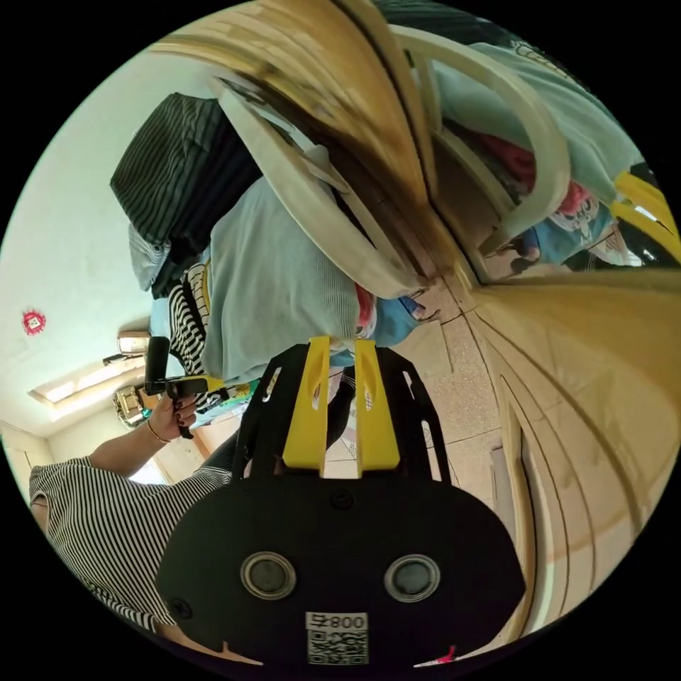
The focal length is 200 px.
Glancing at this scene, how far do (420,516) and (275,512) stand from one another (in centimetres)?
3.9

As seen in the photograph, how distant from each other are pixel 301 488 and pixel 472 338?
1205 mm

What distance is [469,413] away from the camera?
3.590 ft

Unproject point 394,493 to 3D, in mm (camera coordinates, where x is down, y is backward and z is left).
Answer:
(41, -45, -14)

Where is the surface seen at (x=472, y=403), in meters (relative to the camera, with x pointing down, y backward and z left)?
(0.362, -1.070, -0.822)

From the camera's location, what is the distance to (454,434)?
1170 mm

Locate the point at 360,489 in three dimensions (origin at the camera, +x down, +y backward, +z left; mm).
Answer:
(40, -47, -5)

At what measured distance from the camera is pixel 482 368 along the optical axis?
1.002 metres

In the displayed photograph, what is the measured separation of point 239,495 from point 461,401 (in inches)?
53.25

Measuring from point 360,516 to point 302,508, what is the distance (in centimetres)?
1.6

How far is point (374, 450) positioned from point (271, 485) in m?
0.036

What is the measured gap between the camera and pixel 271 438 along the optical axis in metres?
0.065

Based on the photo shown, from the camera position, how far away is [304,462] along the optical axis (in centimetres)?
6.0

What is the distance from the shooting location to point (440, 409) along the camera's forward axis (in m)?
1.176

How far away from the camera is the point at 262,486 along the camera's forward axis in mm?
46

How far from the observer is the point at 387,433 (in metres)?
0.069

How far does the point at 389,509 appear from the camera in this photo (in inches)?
1.64
